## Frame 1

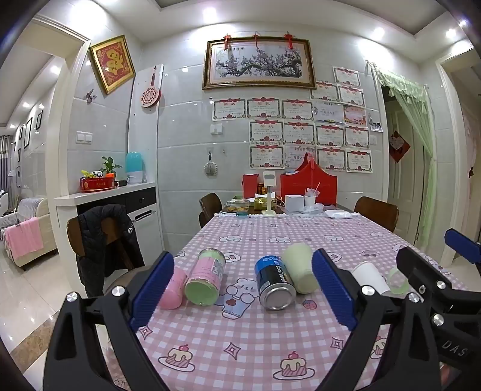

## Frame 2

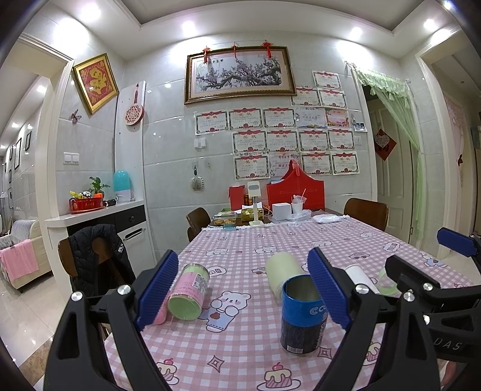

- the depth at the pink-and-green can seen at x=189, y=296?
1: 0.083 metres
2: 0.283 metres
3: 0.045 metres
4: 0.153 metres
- 2
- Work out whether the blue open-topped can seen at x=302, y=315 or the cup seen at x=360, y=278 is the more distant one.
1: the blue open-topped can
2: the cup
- 2
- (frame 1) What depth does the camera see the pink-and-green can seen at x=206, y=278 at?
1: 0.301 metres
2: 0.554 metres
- 1
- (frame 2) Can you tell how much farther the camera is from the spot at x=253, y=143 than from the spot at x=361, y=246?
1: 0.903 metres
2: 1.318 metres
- 1
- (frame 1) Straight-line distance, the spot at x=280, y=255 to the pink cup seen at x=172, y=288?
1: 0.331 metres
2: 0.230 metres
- 1
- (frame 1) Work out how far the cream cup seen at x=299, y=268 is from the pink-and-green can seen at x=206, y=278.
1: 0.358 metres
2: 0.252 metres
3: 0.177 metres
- 3
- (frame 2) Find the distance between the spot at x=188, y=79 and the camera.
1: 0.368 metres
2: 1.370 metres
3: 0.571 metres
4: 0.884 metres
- 2
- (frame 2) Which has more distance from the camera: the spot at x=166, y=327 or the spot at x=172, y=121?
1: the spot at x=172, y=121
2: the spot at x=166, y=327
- 1
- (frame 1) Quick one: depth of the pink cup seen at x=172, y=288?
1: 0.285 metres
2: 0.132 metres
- 1
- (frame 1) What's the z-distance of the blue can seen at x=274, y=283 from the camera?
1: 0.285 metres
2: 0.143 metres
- 1
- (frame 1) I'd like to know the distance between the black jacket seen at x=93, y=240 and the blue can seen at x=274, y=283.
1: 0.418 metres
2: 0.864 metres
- 2
